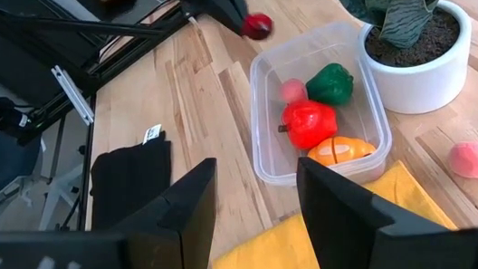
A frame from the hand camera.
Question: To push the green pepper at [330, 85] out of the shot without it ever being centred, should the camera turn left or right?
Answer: left

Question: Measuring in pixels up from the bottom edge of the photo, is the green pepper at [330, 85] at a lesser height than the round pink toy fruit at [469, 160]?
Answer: no

